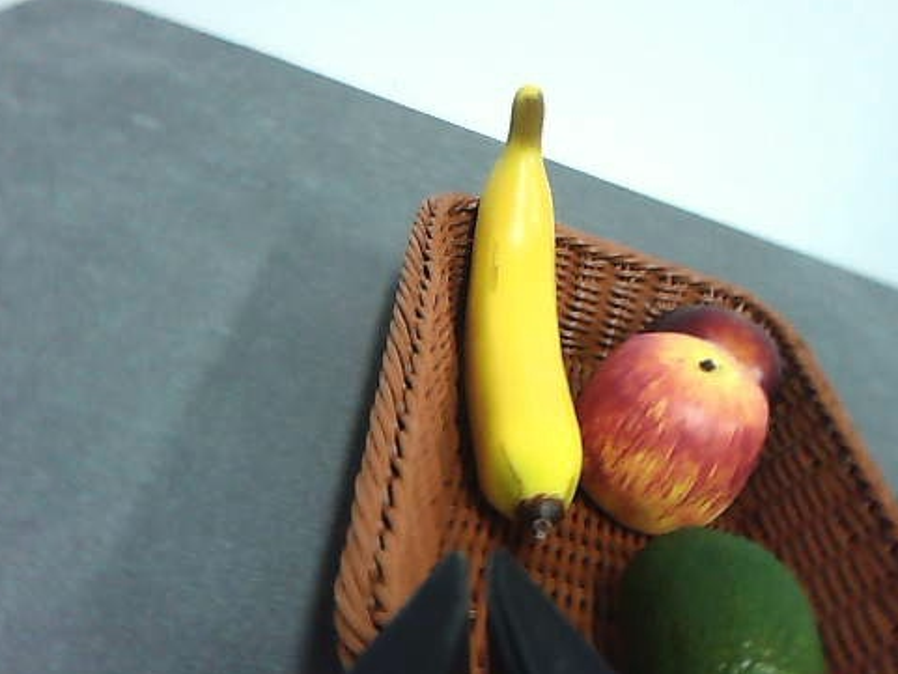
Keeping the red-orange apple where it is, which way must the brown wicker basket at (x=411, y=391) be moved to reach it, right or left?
right

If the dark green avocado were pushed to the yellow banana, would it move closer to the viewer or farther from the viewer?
farther

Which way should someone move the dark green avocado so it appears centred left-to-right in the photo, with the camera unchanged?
left

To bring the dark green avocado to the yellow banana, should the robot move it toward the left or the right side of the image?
left

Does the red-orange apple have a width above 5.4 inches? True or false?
false

